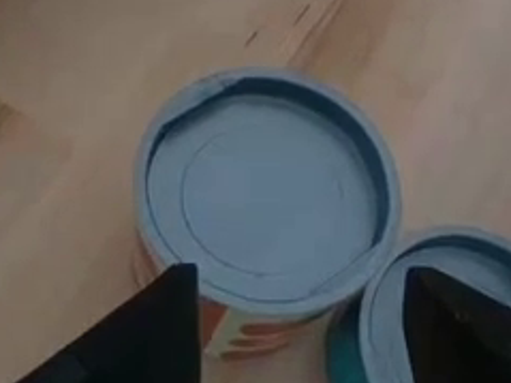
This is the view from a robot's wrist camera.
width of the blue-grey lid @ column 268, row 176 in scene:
6.3 cm.
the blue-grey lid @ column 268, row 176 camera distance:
17.6 cm.
